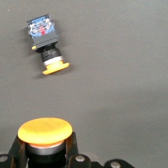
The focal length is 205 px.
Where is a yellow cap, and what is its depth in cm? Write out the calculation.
Location: (45, 130)
Edges: (18, 131), (72, 131)
Size in pixels = 72 − 18 = 54 px
Actual size ≈ 3.9 cm
Depth = focal length × actual size ÷ size in pixels = 205 × 3.9 ÷ 54 = 14.8 cm
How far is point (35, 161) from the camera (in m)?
0.136
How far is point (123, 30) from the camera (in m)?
0.311
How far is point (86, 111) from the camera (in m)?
0.318
